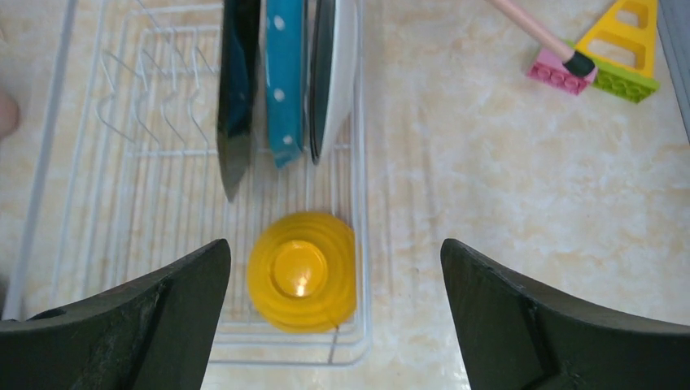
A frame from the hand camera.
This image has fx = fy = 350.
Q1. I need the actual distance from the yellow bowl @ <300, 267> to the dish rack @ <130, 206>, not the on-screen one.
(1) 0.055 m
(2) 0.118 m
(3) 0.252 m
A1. 3

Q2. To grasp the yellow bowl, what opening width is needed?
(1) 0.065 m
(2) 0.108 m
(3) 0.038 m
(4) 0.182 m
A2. 2

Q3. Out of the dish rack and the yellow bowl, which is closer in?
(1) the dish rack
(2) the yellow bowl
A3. 2

